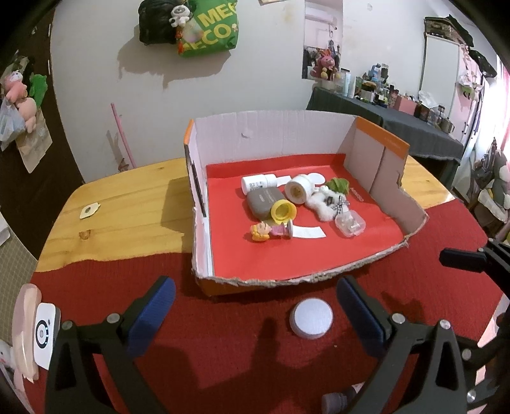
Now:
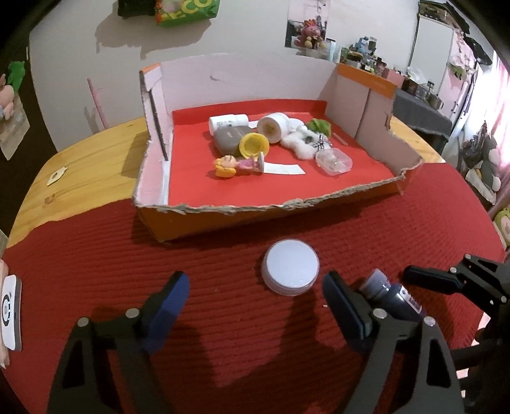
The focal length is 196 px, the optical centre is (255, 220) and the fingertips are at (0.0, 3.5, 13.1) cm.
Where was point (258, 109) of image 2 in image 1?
[285, 165]
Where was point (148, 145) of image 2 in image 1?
[195, 212]
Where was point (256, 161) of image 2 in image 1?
[286, 227]
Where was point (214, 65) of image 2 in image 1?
[244, 123]
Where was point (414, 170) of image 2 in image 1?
[417, 232]
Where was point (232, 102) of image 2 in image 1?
[261, 158]
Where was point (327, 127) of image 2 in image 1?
[346, 186]
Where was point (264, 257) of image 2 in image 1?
[292, 312]
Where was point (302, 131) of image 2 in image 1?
[324, 192]
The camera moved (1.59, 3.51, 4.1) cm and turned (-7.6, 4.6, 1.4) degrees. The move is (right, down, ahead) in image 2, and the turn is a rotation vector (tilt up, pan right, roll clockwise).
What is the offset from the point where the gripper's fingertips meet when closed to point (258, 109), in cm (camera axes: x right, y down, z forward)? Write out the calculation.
Match in image 1: (285, 165)
Lens distortion: too large to triangulate
Depth by eye ≈ 27.1 cm
Right of the camera ≈ 0.4 cm
Down from the camera ≈ -17.4 cm
From the fingertips = (right, down, depth) - fingertips = (0.4, -17.4, 27.1) - (0.0, 3.5, 13.1) = (0.4, -20.9, 14.0) cm
Is that point where the fingertips would close? no
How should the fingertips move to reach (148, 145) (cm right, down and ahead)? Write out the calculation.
Match in image 1: (195, 212)
Lens distortion: too large to triangulate
Depth by eye ≈ 14.4 cm
Right of the camera ≈ -9.4 cm
Down from the camera ≈ -6.7 cm
From the fingertips = (right, down, depth) - fingertips = (-9.4, -6.7, 14.4) - (0.0, 3.5, 13.1) = (-9.4, -10.2, 1.3) cm
Is that point where the fingertips would close? no
